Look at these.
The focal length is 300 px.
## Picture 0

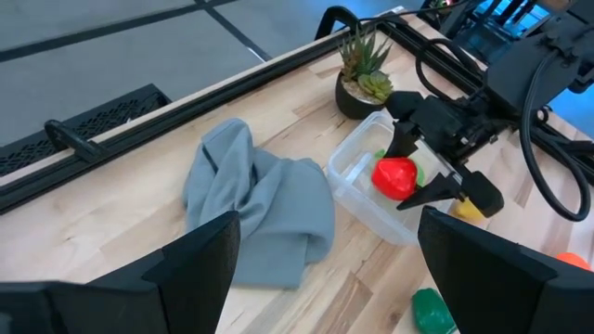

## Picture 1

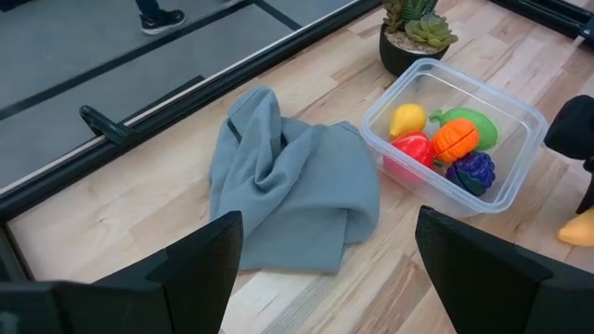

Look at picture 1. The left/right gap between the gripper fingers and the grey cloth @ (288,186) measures 0.9 in left.
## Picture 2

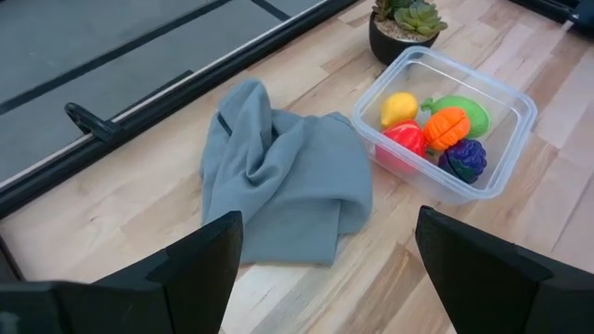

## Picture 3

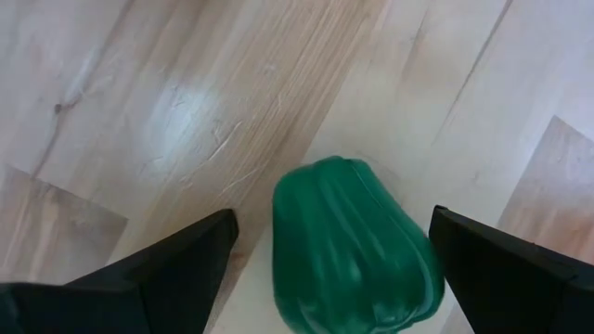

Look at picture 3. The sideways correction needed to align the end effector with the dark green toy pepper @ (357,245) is 0.2 in right.
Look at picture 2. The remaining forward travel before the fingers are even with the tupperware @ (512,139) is 9.1 in.
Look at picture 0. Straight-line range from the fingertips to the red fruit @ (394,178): 11.9 in.
